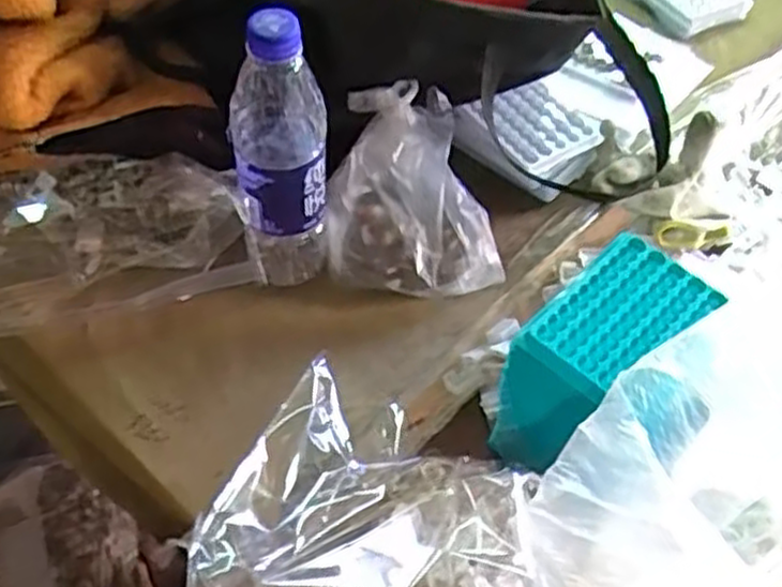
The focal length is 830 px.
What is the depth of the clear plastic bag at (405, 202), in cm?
68.0
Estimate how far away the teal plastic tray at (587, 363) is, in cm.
58.5
